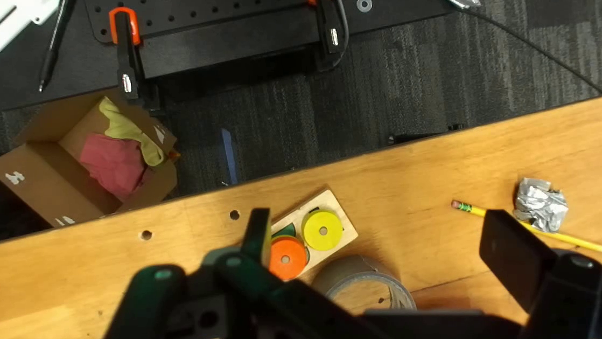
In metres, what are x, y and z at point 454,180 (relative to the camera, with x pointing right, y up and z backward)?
(0.148, -0.010, -0.379)

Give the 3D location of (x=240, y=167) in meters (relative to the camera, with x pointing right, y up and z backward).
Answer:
(-0.220, 0.008, -1.432)

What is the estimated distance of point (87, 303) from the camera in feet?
1.21

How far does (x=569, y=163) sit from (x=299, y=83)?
43.84 inches

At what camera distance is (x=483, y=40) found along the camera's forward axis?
57.95 inches

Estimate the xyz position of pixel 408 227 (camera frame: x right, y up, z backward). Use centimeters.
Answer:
(10.4, -5.6, -37.9)

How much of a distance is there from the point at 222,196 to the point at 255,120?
1076mm

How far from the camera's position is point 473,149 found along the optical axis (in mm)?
379

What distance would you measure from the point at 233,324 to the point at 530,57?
1.71 m

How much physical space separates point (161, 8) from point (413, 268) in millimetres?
385

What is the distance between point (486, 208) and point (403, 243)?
3.52 inches

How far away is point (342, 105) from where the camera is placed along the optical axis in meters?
1.45

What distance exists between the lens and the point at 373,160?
371 mm

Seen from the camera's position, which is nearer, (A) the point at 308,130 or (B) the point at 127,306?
(B) the point at 127,306

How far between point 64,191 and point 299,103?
0.79m

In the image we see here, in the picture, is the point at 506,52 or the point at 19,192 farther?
the point at 506,52

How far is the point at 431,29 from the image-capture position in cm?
145.2

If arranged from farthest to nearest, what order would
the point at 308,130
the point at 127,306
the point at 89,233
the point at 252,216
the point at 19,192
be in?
1. the point at 308,130
2. the point at 19,192
3. the point at 89,233
4. the point at 252,216
5. the point at 127,306

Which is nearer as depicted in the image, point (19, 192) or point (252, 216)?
point (252, 216)

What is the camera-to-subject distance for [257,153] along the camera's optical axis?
1.43 meters

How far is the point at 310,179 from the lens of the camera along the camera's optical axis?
0.37m

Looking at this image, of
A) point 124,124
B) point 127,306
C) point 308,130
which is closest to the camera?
point 127,306

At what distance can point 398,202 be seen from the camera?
0.38 meters
